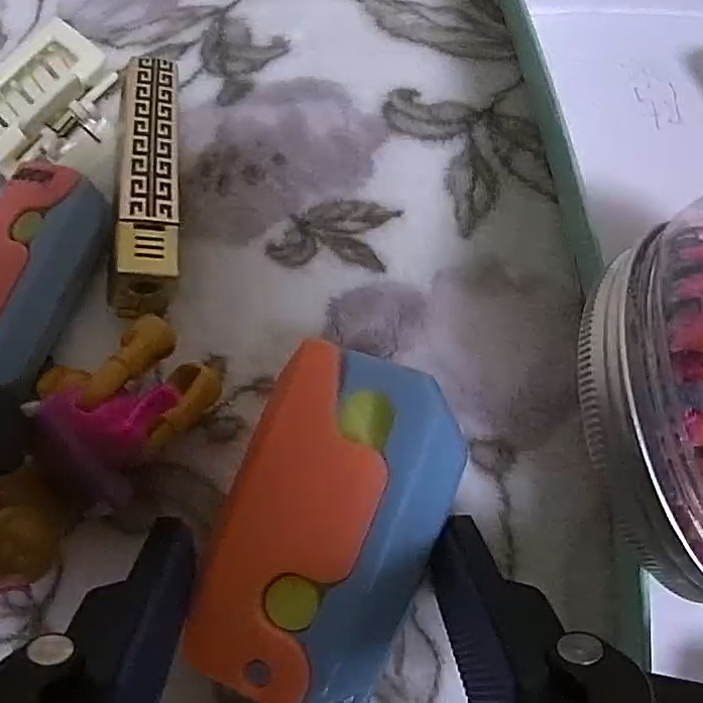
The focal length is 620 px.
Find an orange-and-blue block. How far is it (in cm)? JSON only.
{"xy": [327, 526], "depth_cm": 11.0}
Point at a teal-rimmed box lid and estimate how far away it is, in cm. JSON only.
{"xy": [539, 83], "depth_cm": 13.1}
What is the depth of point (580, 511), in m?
0.119
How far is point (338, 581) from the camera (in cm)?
10.7
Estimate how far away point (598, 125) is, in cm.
14.6
